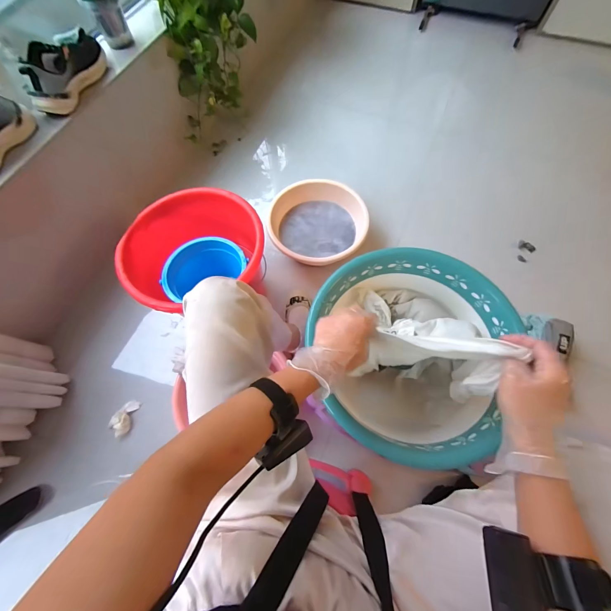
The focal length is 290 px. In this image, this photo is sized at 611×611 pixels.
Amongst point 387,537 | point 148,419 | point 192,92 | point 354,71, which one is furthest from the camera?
point 354,71

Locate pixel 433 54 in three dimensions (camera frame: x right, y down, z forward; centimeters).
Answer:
(72.7, -142.5, 164.4)

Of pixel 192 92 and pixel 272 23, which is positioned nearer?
pixel 192 92

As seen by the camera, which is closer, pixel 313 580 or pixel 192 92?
pixel 313 580

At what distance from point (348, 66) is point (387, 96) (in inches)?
11.93

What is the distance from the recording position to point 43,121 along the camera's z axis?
77.8 cm

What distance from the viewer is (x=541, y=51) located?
1.389m

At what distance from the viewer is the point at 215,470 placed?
10.25 inches

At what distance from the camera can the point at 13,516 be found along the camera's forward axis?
0.729 meters

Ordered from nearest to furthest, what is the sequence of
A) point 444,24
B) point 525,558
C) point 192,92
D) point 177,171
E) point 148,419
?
1. point 525,558
2. point 148,419
3. point 192,92
4. point 177,171
5. point 444,24

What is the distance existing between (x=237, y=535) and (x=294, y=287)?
2.178 ft

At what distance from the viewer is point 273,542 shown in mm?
340

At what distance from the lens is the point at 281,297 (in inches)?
35.91

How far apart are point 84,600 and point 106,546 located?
2.6 centimetres

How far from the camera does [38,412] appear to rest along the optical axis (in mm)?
816

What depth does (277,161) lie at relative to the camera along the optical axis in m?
2.064

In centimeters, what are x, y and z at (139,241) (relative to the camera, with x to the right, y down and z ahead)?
(-41.5, -16.0, 72.6)

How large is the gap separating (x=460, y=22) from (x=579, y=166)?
101.0 cm

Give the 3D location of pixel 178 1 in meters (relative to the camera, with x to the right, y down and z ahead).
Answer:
(-0.399, -0.960, 0.915)

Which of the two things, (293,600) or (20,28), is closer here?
(293,600)

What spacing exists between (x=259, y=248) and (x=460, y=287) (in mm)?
440

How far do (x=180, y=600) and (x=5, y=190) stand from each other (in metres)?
0.958

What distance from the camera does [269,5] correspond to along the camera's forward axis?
152.4 centimetres
